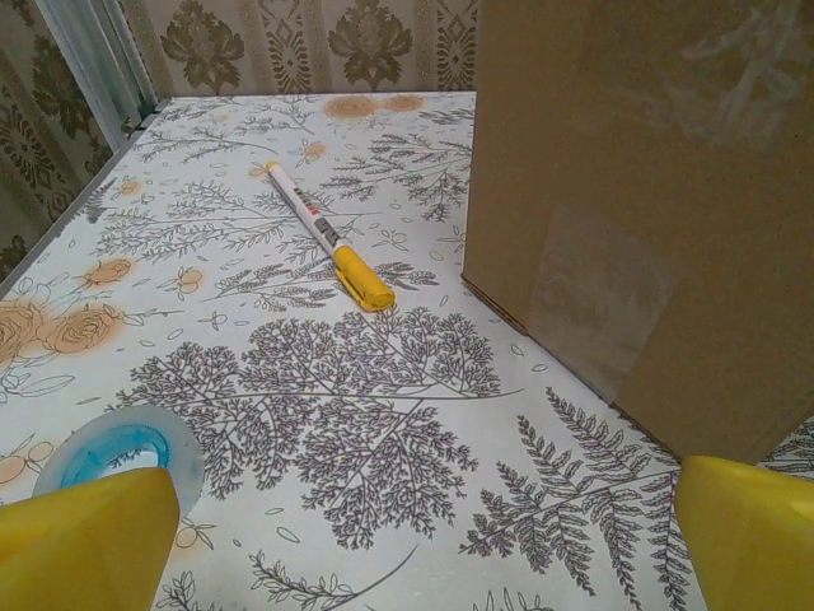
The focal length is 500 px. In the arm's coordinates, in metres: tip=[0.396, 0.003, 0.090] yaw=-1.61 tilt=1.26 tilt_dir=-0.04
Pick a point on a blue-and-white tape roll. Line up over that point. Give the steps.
Blue-and-white tape roll: pixel (121, 448)
Going straight down, the gripper lands at: (427, 606)
Gap right in the image: about -0.105 m
Gap up in the image: about 0.046 m
Image right, in the arm's axes = (cos(yaw), sin(yaw)) = (cos(-1.61), sin(-1.61)) = (-0.039, -0.999)
Image up, in the arm's axes = (-sin(yaw), cos(yaw)) = (0.999, -0.039)
Move = gap right * image right + gap up * image up = -0.105 * (-0.039, -0.999) + 0.046 * (0.999, -0.039) = (0.050, 0.103) m
Target = tip + move = (0.396, 0.003) + (0.050, 0.103) = (0.446, 0.106) m
Distance to move = sqrt(0.050^2 + 0.103^2) = 0.114 m
Lined up already (within 0.02 m)? 0.114 >= 0.02, so no
